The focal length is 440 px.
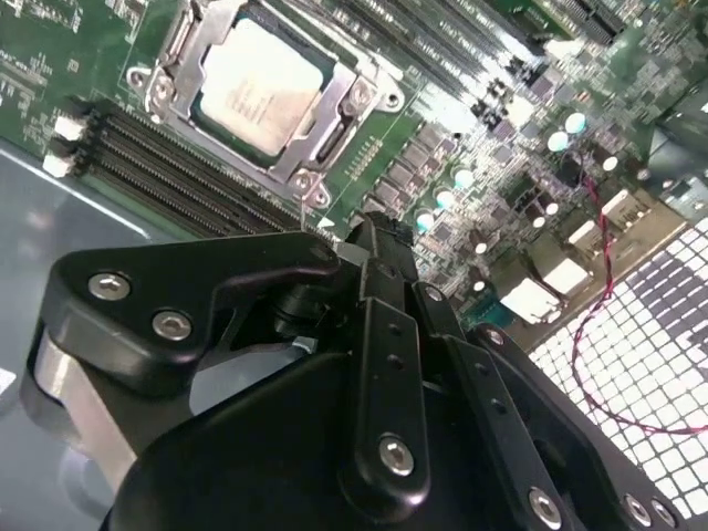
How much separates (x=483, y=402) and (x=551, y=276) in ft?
0.425

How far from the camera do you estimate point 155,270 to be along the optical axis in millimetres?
78

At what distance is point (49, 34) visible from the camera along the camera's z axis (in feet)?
0.588

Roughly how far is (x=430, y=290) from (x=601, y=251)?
0.116 metres

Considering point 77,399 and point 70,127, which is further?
point 70,127

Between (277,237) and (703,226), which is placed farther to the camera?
(703,226)

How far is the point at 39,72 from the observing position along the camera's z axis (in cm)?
18.7

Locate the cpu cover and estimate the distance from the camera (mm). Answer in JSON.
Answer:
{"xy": [337, 93], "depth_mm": 179}

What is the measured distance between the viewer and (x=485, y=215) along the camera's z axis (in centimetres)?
21.0

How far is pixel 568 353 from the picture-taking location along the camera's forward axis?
0.187 meters

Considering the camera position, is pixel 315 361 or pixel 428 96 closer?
pixel 315 361

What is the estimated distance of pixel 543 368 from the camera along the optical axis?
0.631 ft

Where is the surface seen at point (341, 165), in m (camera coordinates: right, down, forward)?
(-0.005, -0.045, 0.201)

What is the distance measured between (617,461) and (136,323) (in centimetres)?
9.4

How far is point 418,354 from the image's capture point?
88 millimetres

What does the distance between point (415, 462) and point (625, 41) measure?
0.184m

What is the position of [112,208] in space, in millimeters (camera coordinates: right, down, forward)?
(-118, -27, 215)

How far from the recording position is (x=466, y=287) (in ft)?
0.762
